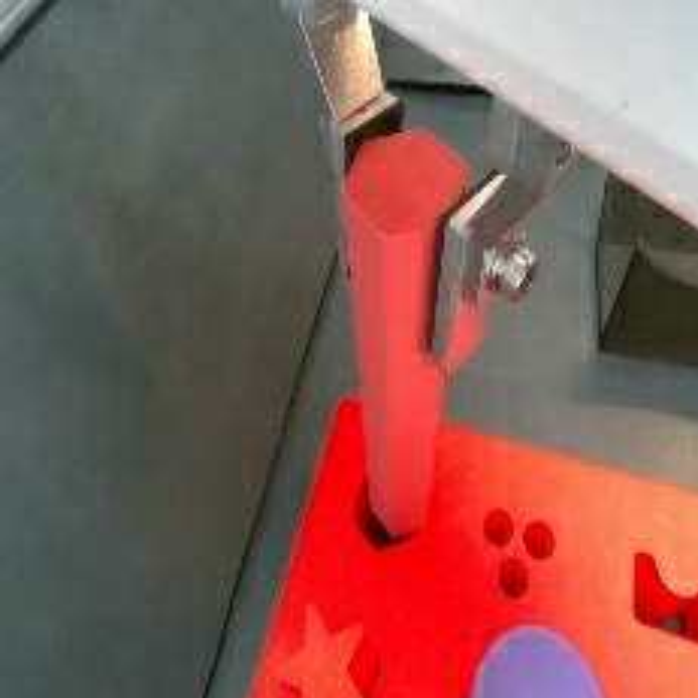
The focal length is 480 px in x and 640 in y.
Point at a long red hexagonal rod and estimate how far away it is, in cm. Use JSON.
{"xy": [400, 188], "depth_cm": 11.8}
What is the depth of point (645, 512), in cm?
23.6
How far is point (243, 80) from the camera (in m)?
0.35
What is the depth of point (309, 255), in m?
0.37
